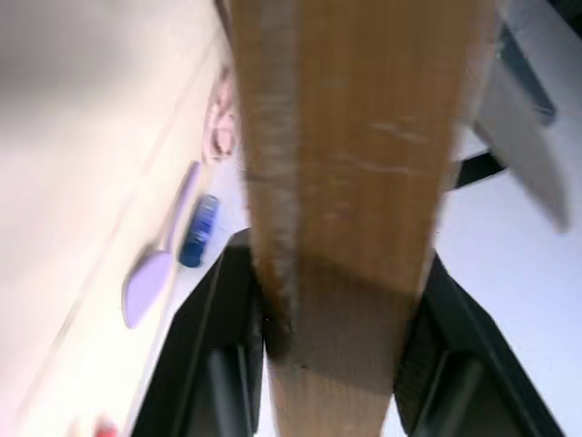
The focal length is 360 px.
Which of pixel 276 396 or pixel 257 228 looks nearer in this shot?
pixel 257 228

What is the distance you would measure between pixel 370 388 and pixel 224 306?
0.039 metres

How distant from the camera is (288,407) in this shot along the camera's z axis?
86 millimetres

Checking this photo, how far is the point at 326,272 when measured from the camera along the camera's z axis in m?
0.060

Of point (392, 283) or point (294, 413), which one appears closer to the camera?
point (392, 283)

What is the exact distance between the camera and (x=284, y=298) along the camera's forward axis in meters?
0.064

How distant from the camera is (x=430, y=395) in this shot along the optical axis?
0.199 ft

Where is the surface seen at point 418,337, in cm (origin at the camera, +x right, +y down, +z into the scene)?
(2.4, 2.1, 6.4)

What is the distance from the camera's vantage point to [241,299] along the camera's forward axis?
0.062m

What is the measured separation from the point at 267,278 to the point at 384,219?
23mm

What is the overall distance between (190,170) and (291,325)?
1.568 ft

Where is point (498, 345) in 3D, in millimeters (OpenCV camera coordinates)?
(35, 21, 59)

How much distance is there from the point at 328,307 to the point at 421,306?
0.65 inches

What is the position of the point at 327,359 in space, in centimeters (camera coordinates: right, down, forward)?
(0.8, 2.8, 7.2)

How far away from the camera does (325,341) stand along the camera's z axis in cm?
6.8

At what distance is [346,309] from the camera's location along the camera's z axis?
6.3cm

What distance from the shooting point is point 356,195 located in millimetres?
56

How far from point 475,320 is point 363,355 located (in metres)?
0.021

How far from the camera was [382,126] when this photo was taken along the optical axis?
0.178 ft

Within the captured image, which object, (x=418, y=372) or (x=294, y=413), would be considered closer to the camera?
(x=418, y=372)
